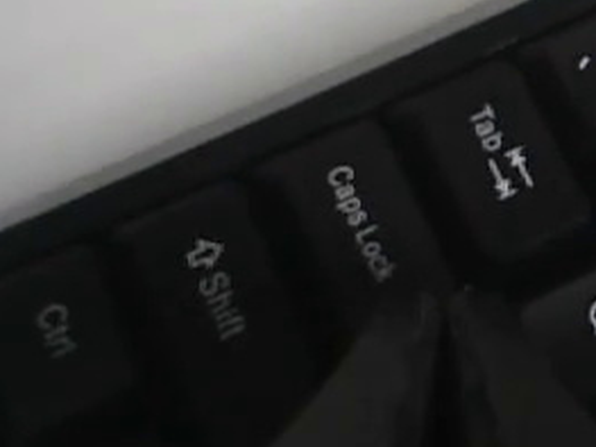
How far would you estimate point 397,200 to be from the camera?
0.446 ft

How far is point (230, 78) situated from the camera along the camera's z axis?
0.529ft

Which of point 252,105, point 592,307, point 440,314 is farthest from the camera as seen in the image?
point 252,105

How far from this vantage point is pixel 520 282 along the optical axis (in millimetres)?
132

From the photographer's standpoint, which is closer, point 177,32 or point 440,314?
point 440,314

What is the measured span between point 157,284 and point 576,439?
0.211 feet

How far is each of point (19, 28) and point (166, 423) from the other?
65mm

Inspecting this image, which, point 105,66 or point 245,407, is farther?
point 105,66

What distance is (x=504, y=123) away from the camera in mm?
137

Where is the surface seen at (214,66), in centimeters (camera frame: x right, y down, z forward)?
(-1.2, -2.3, 16.2)

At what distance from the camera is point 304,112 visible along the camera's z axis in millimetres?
144

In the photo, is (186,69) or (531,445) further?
(186,69)

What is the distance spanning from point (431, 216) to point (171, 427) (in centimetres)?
3.9

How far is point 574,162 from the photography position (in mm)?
136

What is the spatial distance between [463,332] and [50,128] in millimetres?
79

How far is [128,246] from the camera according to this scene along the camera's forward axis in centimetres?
13.9

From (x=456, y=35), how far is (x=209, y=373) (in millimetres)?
53

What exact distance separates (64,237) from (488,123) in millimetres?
54

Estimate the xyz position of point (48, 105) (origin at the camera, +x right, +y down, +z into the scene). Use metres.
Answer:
(-0.035, -0.017, 0.162)

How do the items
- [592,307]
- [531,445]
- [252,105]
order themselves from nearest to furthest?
1. [531,445]
2. [592,307]
3. [252,105]

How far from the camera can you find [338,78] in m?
0.16

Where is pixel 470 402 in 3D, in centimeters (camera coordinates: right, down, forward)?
(1.4, 1.5, 9.2)

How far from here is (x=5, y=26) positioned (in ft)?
0.54
